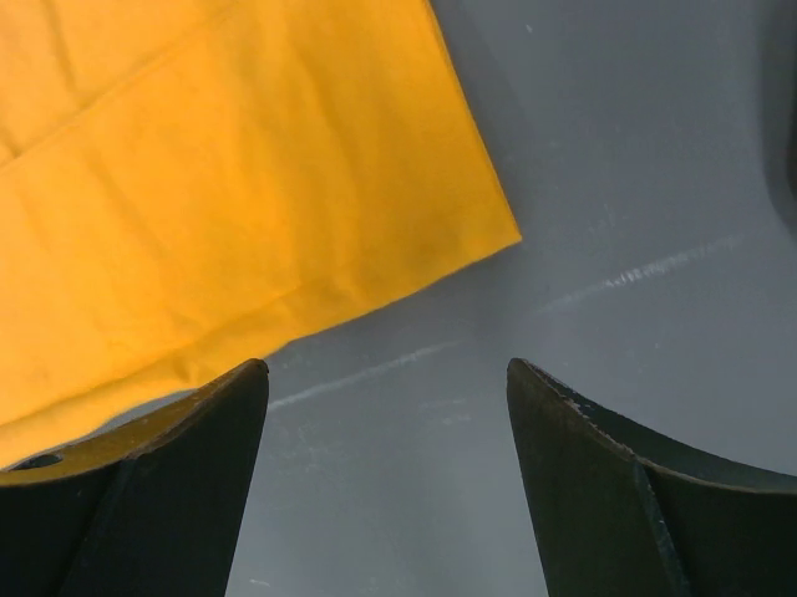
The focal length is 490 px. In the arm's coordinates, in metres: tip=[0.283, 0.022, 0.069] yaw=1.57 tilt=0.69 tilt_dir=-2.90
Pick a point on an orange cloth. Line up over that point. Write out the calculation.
Orange cloth: at (233, 177)
Going straight down, the gripper lands at: (414, 325)
Gap right in the image ≈ -0.074 m
Gap up in the image ≈ 0.059 m
Image right, in the arm's axes = (cos(yaw), sin(yaw)) = (cos(1.57), sin(1.57)) = (0.001, 1.000)
Image up, in the arm's axes = (-sin(yaw), cos(yaw)) = (-1.000, 0.001)
Move = gap right × image right + gap up × image up = -0.074 × (0.001, 1.000) + 0.059 × (-1.000, 0.001) = (-0.059, -0.074) m
Target = tip + move = (0.283, 0.022) + (-0.059, -0.074) = (0.224, -0.052) m
Length of the move = √((-0.059)² + (-0.074)²) = 0.095 m
Lined up before the move (within 0.02 m)? 0.095 ≥ 0.02, so no
